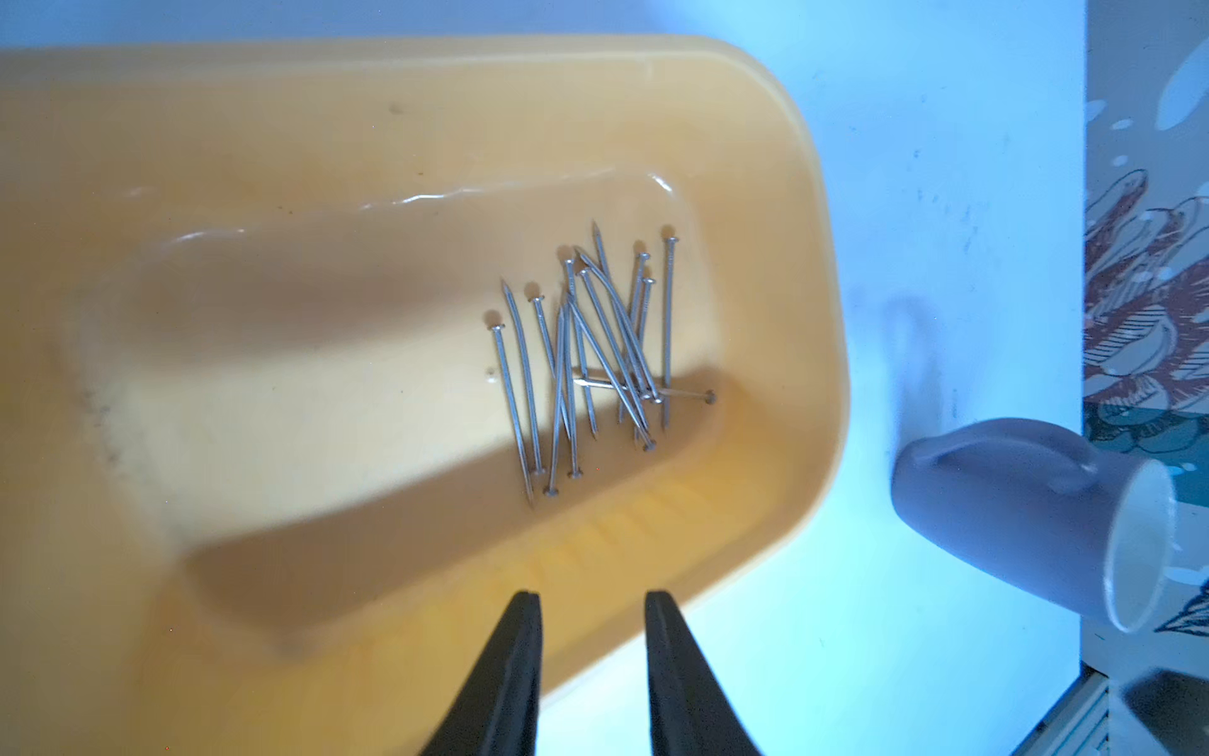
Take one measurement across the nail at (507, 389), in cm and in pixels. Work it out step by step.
Physical span ≈ 6.8 cm
Endpoints: (496, 324), (527, 497)
Span in pixels = √((527 - 496)² + (497 - 324)²) = 176 px
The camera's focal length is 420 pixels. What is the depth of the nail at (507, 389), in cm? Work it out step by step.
Distance = focal length · physical span / span in pixels = 420 · 6.8 / 176 = 16.2 cm
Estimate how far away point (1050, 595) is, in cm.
21.8
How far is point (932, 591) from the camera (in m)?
0.321
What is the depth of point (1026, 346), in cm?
35.3
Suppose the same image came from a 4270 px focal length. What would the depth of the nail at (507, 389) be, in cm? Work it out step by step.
Distance = focal length · physical span / span in pixels = 4270 · 6.8 / 176 = 165.0 cm
